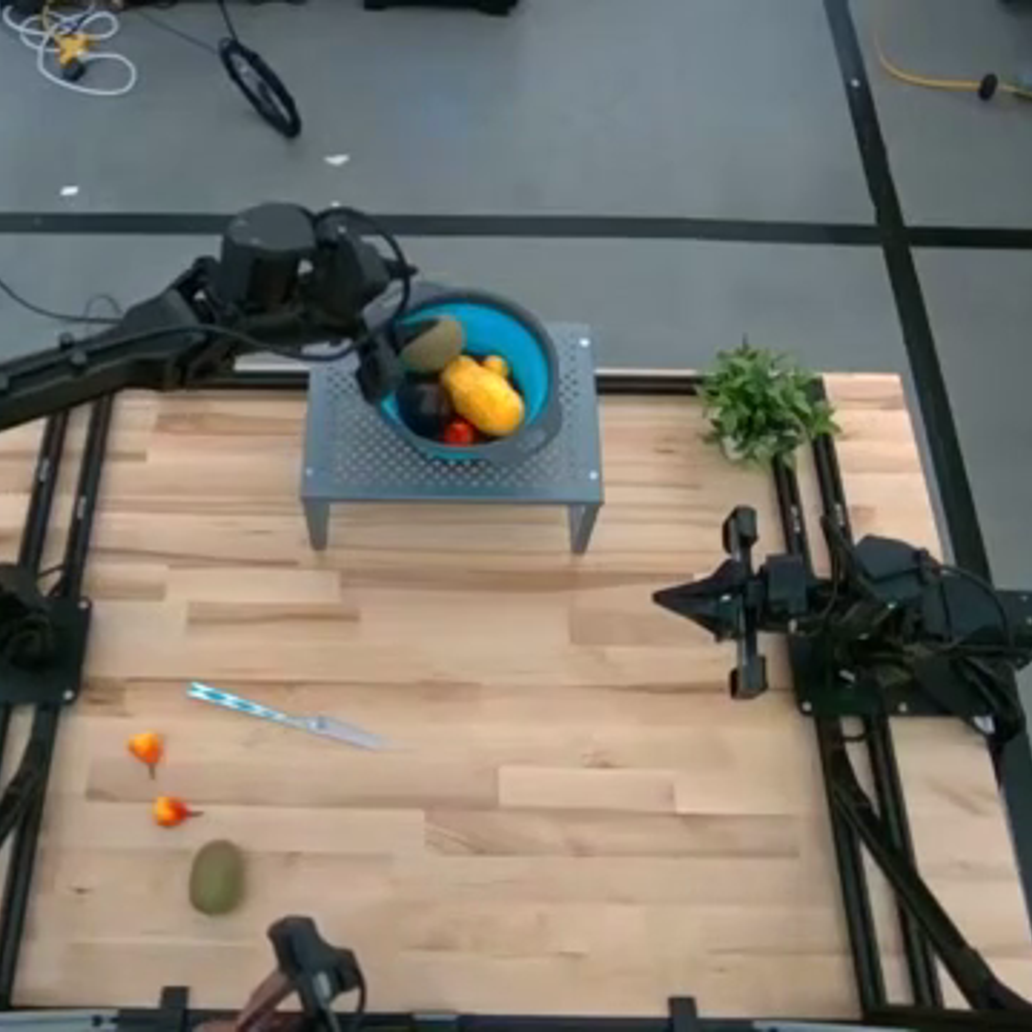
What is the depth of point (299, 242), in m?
0.733
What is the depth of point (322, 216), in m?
0.845
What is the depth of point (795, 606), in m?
0.796
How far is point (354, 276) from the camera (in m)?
0.780
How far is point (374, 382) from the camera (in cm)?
82.5
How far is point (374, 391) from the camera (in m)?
0.832
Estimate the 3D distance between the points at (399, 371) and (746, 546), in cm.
38.0
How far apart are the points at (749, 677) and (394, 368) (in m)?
0.426
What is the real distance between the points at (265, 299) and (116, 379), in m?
0.137
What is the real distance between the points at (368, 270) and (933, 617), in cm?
60.2
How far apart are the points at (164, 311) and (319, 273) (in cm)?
14.0
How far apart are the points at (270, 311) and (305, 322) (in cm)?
3.4
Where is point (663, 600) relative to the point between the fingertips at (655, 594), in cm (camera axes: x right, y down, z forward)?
0.6, 0.5, -0.8
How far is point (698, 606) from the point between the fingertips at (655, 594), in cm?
4.1
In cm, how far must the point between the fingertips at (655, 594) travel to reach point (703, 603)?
4.6
